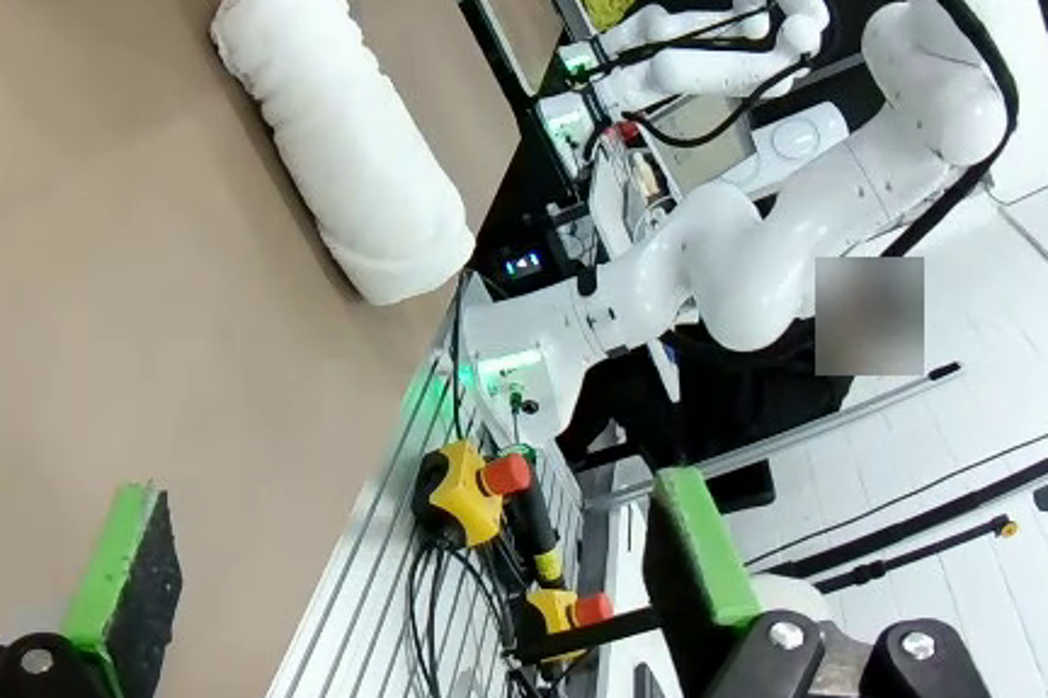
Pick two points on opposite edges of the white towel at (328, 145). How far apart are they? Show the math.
Real size ≈ 8.0 cm
Edge pixels: (288, 170), (403, 102)
Size in the image = √((403 − 288)² + (170 − 102)²) = 134 px
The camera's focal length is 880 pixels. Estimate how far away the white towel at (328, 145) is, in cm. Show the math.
Distance from the camera = focal length × real size / size in the image = 880 × 8.0 / 134 = 52.5 cm
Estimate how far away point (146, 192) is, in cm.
39.8
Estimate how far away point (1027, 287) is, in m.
3.041
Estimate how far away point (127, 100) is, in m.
0.410
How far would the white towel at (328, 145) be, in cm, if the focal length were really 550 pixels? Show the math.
Distance from the camera = focal length × real size / size in the image = 550 × 8.0 / 134 = 32.8 cm
